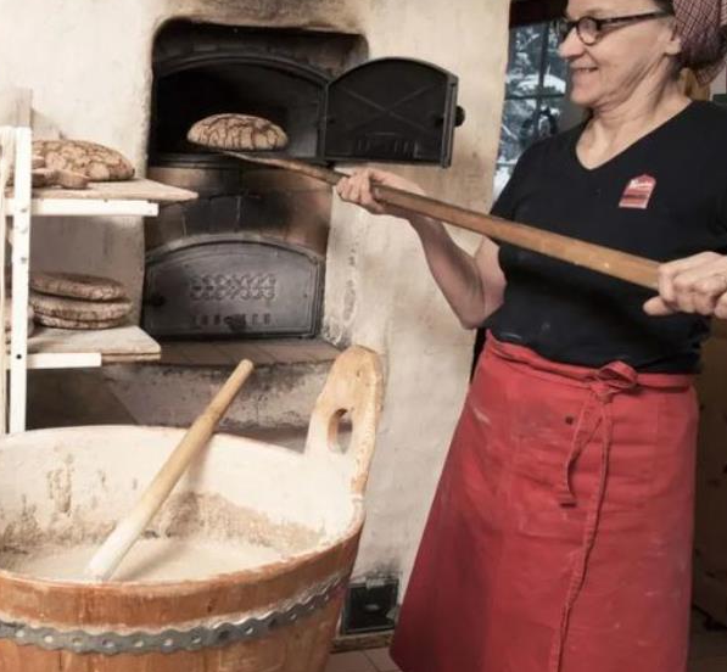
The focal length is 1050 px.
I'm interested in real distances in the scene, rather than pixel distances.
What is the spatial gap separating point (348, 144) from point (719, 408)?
4.90 feet

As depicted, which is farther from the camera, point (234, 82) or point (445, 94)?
point (234, 82)

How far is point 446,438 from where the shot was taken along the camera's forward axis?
2.63m

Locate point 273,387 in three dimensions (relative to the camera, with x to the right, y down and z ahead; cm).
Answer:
(-20, 12, 240)

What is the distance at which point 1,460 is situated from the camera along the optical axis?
1371 mm

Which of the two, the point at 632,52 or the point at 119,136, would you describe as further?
the point at 119,136

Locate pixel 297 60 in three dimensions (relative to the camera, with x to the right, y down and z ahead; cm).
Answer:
(-15, -64, 246)

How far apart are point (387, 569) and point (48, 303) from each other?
1.22 meters

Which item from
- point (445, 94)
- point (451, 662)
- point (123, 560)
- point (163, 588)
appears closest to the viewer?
point (163, 588)

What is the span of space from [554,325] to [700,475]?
1734mm

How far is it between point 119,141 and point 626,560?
133 cm

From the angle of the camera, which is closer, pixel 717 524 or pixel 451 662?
pixel 451 662

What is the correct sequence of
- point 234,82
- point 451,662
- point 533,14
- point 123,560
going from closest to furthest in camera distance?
1. point 123,560
2. point 451,662
3. point 234,82
4. point 533,14

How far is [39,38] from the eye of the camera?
210cm

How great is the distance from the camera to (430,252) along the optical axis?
1.79m

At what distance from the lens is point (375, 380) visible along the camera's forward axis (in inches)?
53.9

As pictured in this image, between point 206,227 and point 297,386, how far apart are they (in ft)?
1.56

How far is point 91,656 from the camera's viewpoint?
1.01 metres

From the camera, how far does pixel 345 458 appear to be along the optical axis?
135 cm

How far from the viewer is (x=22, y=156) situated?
1557 millimetres

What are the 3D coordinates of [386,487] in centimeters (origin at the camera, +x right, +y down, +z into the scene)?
(6, 38, 261)

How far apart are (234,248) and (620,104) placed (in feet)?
4.11

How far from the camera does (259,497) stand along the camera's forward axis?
1433 mm
